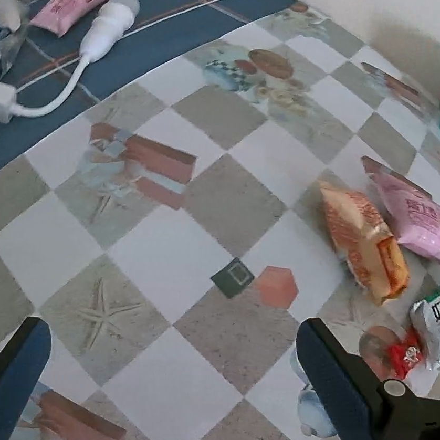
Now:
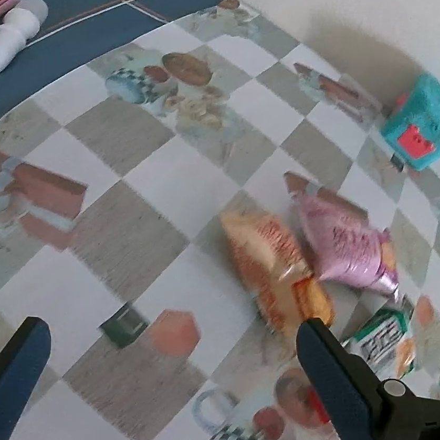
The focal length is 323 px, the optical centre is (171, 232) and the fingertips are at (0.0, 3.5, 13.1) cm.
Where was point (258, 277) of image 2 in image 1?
[348, 238]
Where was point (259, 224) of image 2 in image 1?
[348, 192]
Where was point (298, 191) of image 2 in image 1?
[374, 173]
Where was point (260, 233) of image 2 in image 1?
[350, 198]
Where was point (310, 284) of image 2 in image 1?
[391, 243]
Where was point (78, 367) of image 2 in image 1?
[189, 315]
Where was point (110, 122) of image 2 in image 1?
[211, 105]
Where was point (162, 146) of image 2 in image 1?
[259, 127]
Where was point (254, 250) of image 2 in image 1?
[345, 212]
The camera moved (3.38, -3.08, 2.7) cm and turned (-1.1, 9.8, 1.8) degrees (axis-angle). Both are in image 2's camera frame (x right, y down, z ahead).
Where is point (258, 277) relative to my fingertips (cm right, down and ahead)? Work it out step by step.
In image 1: (348, 238)
Lens distortion: large, but it mostly cancels out here
With the camera's turn undone = (348, 238) rotated by (1.1, -9.8, -1.8) degrees = (282, 227)
Disparity in y = 227 − 277 = -50 px
Pixels from centre = 227 − 232 = -5 px
Depth = (focal length × move down − pixels from centre × move ahead) / disparity = (323 × (-3.08) − (-5) × 2.7) / (-50) = (-994.84 − (-13.5)) / (-50) = -981.34 / (-50) = 19.6 cm
Right of the camera ≈ 5.5 cm
Down from the camera ≈ 2.8 cm
From the fingertips = (right, down, depth) − fingertips = (5.5, 2.8, 19.6) − (0.0, 3.5, 13.1) = (5.5, -0.7, 6.5) cm
Is that point where the fingertips would close? no
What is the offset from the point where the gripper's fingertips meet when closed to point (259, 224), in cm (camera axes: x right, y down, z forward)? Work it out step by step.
In image 1: (348, 192)
Lens distortion: too large to triangulate
Estimated depth ≈ 18.9 cm
Right of the camera ≈ 5.3 cm
Down from the camera ≈ -0.5 cm
From the fingertips = (right, down, depth) − fingertips = (5.3, -0.5, 18.9) − (0.0, 3.5, 13.1) = (5.3, -4.0, 5.8) cm
Is that point where the fingertips would close? no
